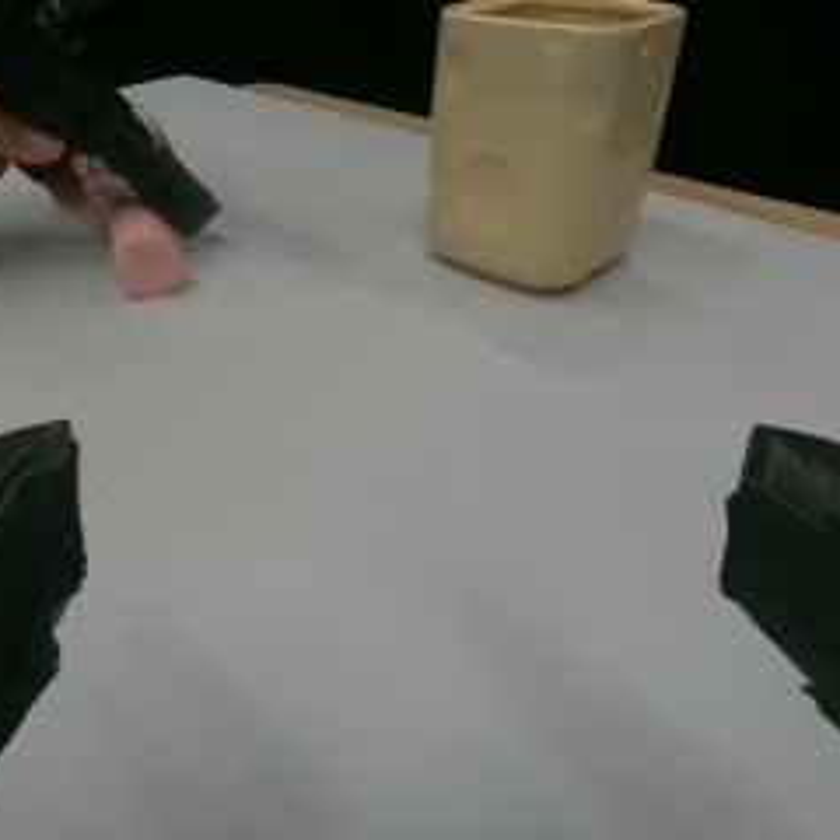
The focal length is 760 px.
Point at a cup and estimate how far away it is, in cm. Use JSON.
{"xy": [554, 68], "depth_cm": 28.3}
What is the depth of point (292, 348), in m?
0.31
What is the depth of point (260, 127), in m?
0.56
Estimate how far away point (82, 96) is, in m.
0.31
